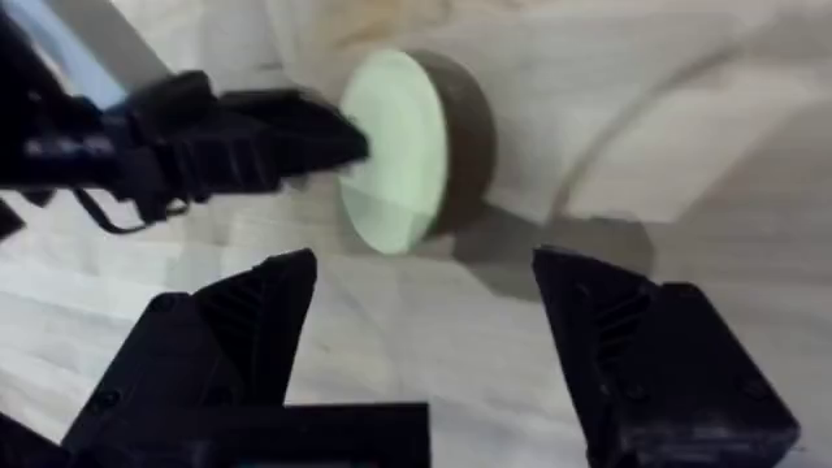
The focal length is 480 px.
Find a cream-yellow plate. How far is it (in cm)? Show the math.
Position in the image: (394, 183)
Endpoints: (394, 51), (394, 252)
Size in the image = 252 - 51 = 201 px
True size ~ 11.4 cm
Depth = focal length * true size / size in the image = 480 * 11.4 / 201 = 27.2 cm
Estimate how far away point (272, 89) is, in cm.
32.2
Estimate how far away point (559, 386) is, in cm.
27.2
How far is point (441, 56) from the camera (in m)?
0.274
